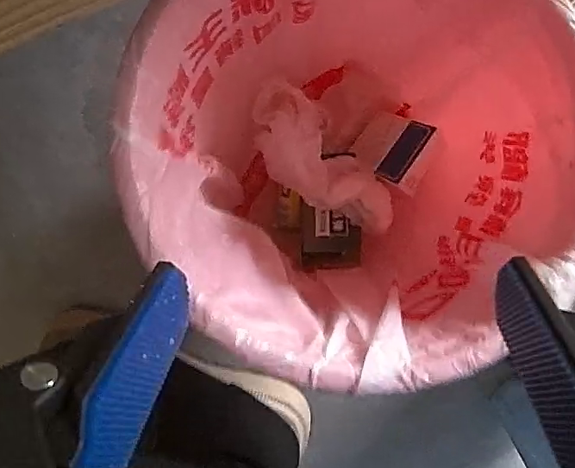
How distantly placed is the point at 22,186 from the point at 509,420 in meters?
0.537

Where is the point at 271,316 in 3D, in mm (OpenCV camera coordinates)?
(-9, 43, 277)

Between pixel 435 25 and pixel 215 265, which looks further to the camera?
pixel 435 25

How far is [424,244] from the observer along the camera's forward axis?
0.394 meters

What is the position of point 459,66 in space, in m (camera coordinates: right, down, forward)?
(0.125, -0.120, 0.359)

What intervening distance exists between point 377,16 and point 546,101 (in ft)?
0.471

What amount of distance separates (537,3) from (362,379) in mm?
217

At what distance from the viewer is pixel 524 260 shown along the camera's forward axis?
0.352 feet

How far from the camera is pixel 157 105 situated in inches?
10.12

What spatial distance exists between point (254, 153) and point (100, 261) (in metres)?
0.194

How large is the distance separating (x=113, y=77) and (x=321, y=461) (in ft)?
1.450

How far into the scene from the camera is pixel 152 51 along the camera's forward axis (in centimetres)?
23.8

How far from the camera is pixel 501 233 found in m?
0.317

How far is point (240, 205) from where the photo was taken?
447mm

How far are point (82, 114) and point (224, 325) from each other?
0.353 m

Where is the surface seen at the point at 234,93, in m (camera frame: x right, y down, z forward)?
(-0.039, -0.099, 0.370)

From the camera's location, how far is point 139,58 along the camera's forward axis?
0.765ft

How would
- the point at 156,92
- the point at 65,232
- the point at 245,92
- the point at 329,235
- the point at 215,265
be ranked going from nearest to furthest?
1. the point at 156,92
2. the point at 215,265
3. the point at 245,92
4. the point at 329,235
5. the point at 65,232

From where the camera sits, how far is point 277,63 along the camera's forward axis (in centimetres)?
38.5

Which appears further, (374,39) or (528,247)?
(374,39)

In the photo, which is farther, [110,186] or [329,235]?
[110,186]

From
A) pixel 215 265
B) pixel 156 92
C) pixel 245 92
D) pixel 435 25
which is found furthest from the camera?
pixel 245 92

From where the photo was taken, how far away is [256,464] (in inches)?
13.73
